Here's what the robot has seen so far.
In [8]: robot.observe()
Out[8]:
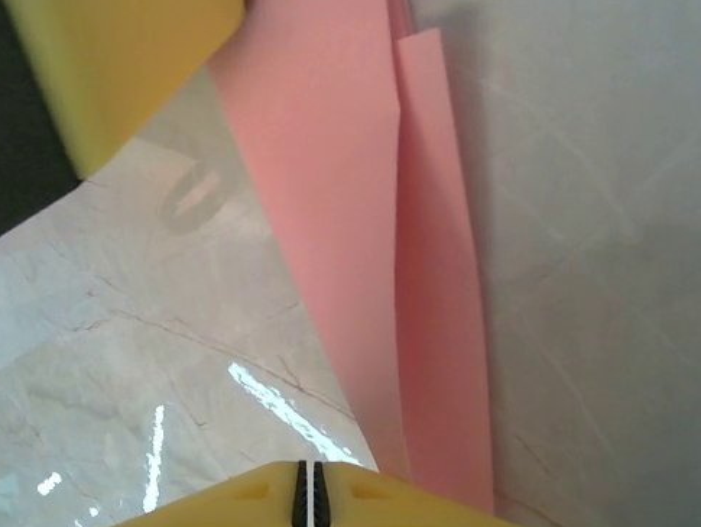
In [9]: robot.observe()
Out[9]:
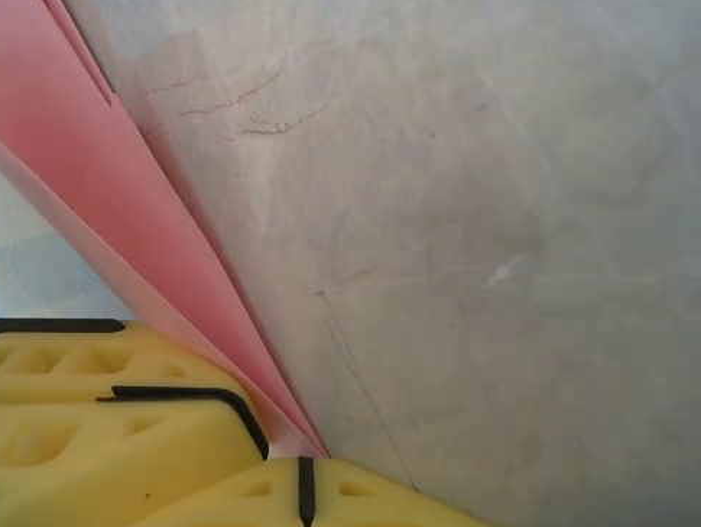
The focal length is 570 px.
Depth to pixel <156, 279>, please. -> Around 4.3 inches.
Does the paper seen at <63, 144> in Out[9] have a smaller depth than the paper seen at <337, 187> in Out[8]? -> No.
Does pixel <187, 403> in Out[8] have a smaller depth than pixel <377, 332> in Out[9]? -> No.
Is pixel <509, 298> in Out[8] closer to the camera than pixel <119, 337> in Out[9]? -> Yes.
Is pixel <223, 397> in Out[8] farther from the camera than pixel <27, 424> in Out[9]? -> Yes.
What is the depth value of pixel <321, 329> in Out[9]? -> Around 3.3 inches.
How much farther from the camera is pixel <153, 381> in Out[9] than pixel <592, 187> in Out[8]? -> 0.8 inches.
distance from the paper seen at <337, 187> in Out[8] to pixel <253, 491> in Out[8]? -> Around 1.9 inches.
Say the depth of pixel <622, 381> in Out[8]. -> Around 2.9 inches.
